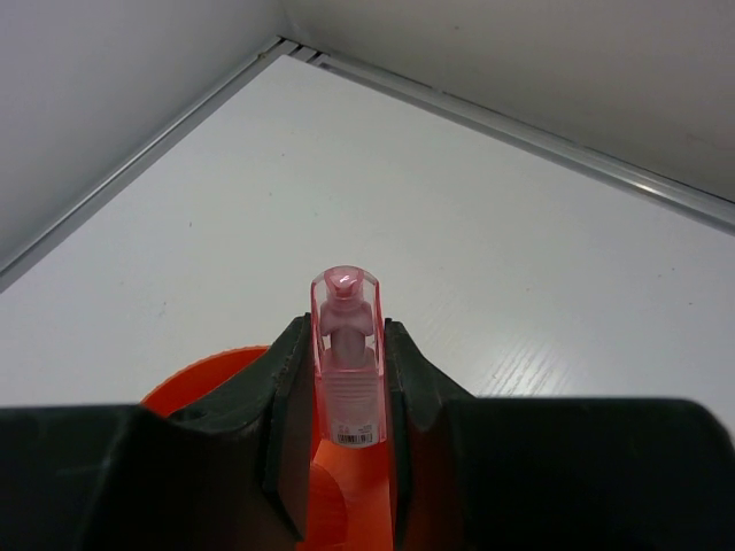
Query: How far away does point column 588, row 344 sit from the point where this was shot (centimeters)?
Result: 28.4
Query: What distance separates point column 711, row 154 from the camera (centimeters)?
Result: 34.9
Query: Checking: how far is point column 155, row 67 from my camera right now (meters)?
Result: 0.458
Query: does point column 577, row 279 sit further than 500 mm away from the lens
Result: No
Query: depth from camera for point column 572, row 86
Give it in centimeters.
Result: 38.0
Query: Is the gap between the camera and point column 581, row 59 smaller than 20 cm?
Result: No
